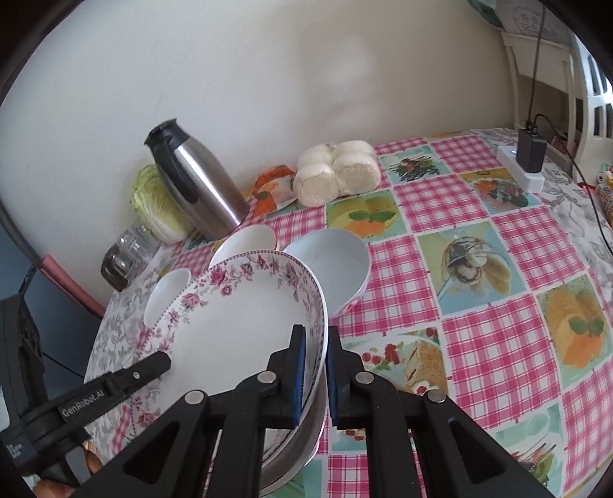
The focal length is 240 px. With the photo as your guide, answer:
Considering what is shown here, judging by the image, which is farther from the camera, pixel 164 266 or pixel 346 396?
pixel 164 266

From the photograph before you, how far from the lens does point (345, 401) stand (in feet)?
0.22

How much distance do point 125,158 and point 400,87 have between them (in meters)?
0.78

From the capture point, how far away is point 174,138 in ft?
1.10

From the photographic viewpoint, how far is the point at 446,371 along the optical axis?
184mm

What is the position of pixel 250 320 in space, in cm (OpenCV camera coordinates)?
(-5.0, 4.2, 18.7)

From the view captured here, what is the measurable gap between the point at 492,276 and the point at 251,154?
573 millimetres

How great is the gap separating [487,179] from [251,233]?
406 mm

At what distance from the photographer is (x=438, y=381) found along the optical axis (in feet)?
0.59

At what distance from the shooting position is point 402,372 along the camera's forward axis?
0.663 ft

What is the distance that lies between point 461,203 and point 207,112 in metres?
0.57

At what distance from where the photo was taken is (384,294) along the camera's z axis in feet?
0.86

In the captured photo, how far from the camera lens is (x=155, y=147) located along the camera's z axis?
305 millimetres

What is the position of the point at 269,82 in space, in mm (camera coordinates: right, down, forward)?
(-94, -420, 396)

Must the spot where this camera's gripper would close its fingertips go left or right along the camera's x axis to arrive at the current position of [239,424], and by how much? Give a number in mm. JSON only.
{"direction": "left", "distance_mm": 21}

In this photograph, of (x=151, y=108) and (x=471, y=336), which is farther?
(x=151, y=108)

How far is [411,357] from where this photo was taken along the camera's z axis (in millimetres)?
206

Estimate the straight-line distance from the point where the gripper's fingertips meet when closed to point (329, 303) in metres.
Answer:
0.12

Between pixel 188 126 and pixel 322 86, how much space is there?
0.34m

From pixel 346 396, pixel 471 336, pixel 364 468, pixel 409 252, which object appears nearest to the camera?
pixel 346 396

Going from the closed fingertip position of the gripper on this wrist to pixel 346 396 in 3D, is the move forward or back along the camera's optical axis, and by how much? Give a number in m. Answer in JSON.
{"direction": "back", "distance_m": 0.060}

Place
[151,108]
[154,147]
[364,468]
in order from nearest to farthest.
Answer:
[364,468], [154,147], [151,108]

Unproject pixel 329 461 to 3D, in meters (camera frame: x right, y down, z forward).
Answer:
(0.018, 0.183, 0.169)

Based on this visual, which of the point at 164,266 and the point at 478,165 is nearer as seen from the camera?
the point at 478,165

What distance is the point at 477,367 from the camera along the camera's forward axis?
17.1cm

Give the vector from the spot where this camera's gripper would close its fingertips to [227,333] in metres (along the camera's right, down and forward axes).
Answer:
(-0.074, 0.019, 0.062)

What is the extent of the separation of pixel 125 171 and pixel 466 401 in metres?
0.92
